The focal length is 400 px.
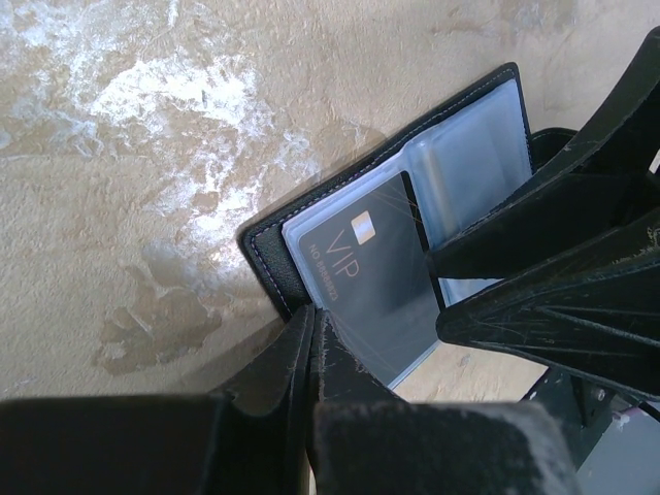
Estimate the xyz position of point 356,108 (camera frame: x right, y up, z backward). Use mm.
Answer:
(7, 53, -150)

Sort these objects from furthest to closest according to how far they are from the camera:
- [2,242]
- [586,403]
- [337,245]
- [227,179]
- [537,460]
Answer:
[586,403], [337,245], [227,179], [2,242], [537,460]

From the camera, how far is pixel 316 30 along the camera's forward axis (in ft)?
0.44

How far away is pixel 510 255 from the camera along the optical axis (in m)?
0.17

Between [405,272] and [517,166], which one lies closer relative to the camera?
[405,272]

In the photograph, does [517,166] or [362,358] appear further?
[517,166]

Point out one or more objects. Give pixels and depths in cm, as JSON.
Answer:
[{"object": "table", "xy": [156, 124], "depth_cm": 11.3}]

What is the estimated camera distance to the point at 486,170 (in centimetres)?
18.9

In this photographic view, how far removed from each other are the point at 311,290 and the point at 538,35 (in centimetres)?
17.8

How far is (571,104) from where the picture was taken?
235 mm

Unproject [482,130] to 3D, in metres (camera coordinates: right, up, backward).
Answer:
(0.066, 0.055, -0.182)

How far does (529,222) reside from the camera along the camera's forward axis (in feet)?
0.54

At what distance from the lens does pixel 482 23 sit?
0.586ft

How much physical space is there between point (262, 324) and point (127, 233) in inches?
2.17

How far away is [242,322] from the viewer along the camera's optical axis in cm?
14.0

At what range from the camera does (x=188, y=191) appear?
0.399 ft

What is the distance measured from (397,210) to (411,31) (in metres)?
0.07

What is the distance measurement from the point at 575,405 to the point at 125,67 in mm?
363
